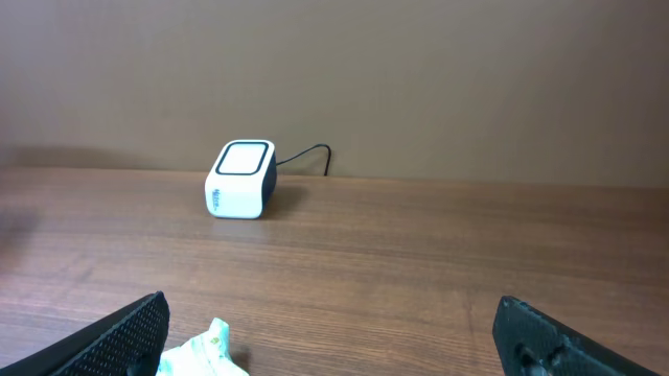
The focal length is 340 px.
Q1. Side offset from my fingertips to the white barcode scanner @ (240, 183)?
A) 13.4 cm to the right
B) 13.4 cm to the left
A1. B

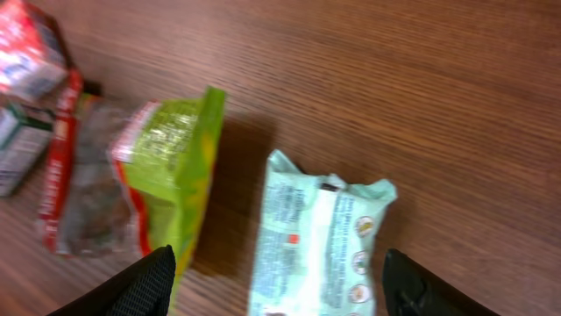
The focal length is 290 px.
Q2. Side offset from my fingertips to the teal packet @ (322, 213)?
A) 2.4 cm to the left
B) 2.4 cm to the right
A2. B

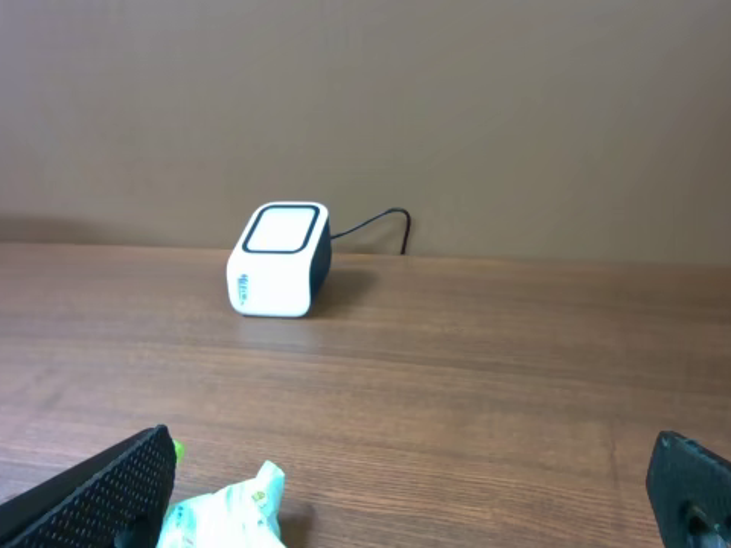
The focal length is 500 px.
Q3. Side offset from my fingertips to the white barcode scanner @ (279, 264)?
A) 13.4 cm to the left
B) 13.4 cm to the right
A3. A

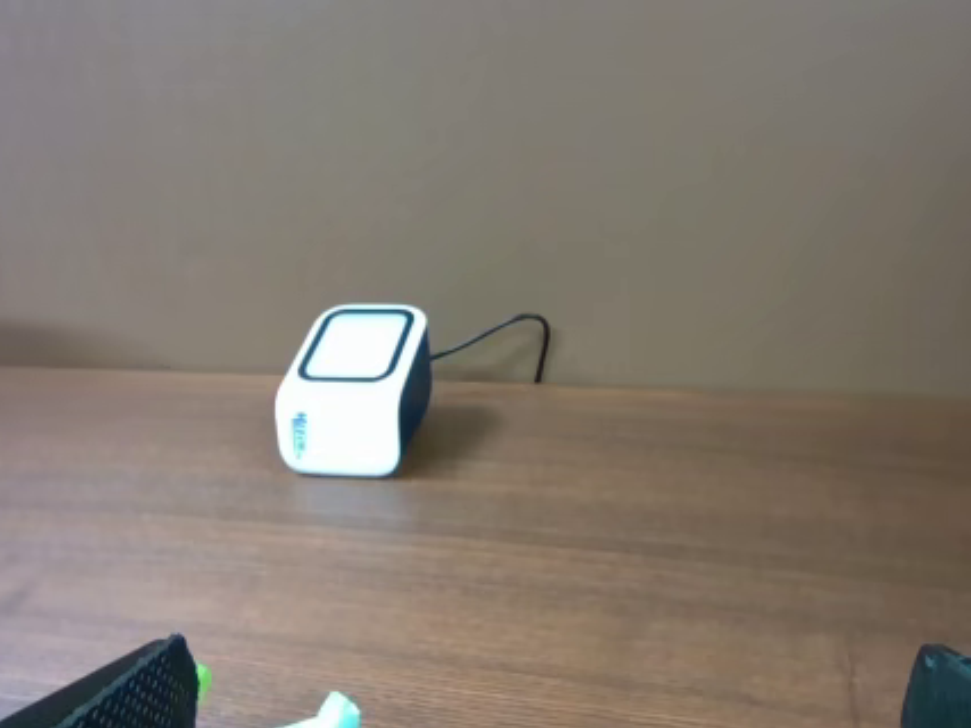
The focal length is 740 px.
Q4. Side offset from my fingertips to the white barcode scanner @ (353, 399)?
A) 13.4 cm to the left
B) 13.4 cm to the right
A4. A

